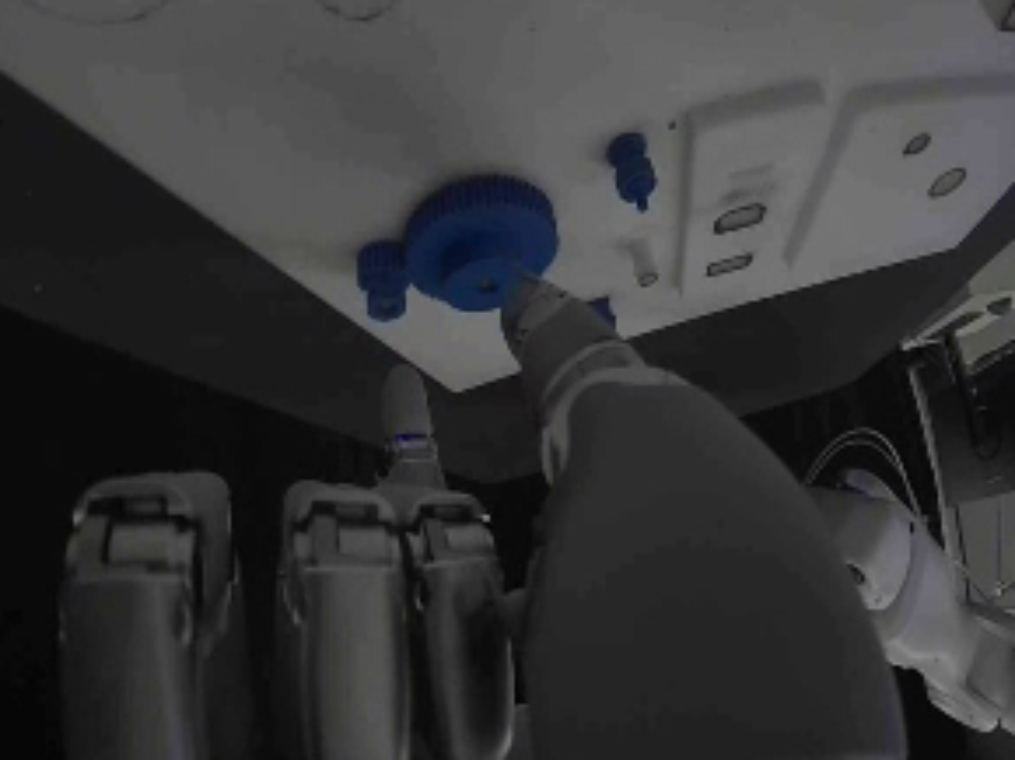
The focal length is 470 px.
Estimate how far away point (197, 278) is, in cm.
16.6
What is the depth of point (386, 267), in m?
0.171
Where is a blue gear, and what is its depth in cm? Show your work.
Position in the image: (467, 246)
Opposite edges: (409, 255), (554, 234)
Size in pixels = √((554 - 409)² + (255 - 234)²) = 147 px
Actual size ≈ 5.5 cm
Distance = focal length · actual size / size in pixels = 470 · 5.5 / 147 = 17.6 cm
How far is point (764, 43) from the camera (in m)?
0.113
